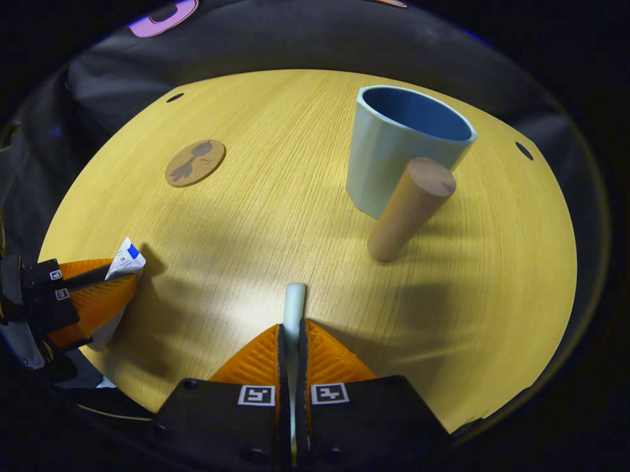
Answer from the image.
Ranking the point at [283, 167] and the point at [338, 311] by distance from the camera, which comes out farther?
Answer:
The point at [283, 167]
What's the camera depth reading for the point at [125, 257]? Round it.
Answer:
13 centimeters
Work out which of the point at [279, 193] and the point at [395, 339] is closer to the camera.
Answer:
The point at [395, 339]
